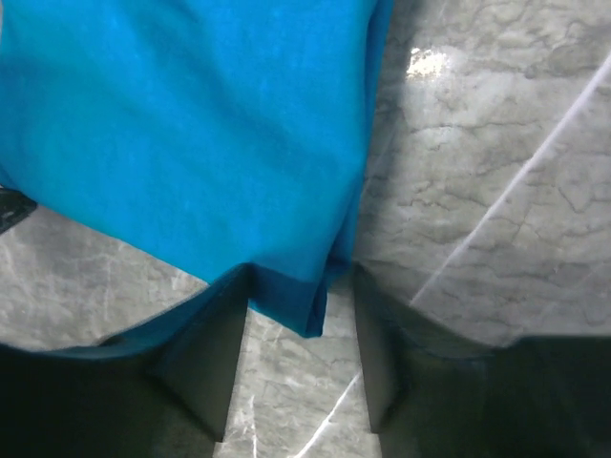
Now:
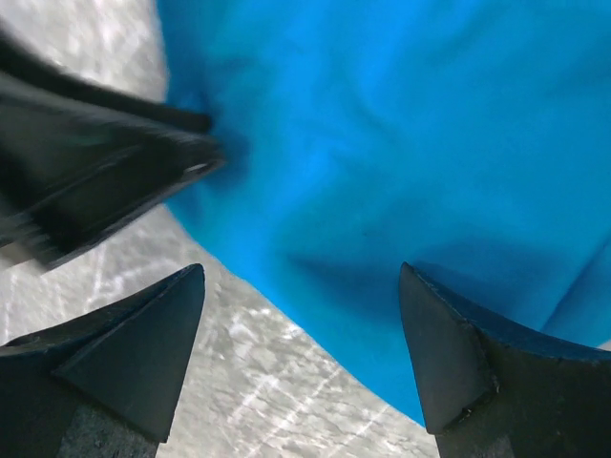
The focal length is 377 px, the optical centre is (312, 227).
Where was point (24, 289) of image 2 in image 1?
out of view
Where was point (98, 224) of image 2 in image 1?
moved
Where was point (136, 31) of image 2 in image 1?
out of view
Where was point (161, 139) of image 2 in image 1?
moved
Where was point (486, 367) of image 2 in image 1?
on the gripper
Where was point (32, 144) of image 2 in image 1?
out of view
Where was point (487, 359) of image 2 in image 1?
on the gripper
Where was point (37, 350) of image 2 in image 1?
on the gripper
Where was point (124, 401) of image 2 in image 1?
on the gripper
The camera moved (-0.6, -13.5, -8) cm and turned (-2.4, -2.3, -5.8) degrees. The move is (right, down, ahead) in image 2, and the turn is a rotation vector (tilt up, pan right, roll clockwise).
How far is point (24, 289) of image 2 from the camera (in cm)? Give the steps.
Match in image 1: out of view, so can't triangulate
Estimated depth ~ 43.7 cm
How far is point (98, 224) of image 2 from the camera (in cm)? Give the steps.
Match in image 1: it moved, so can't triangulate
Estimated depth ~ 15.8 cm
